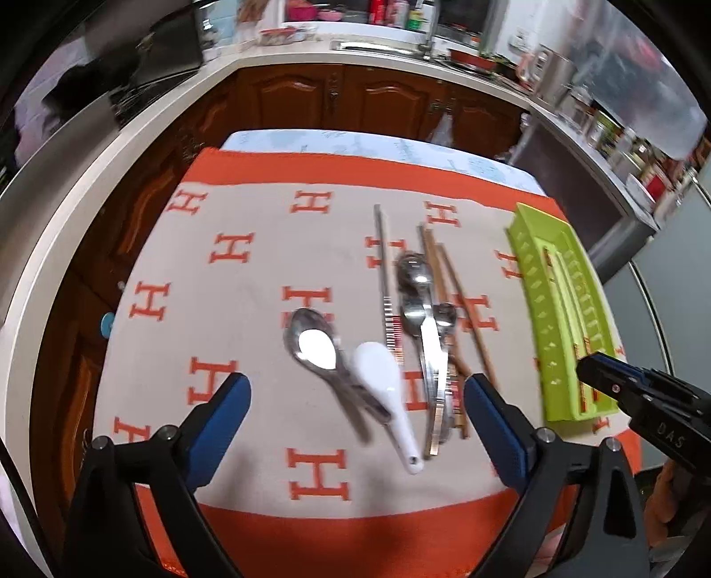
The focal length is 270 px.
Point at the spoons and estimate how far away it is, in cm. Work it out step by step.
Pixel: (311, 343)
Opposite edges: (290, 316), (384, 423)
Apparent span = sqrt((384 - 290)**2 + (423 - 316)**2) = 142 px
Physical span ~ 12.3 cm
Distance = focal length * physical span / apparent span = 270 * 12.3 / 142 = 23.4 cm
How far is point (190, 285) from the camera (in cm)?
25.2
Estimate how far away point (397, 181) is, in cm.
37.8
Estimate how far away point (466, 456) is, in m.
0.20
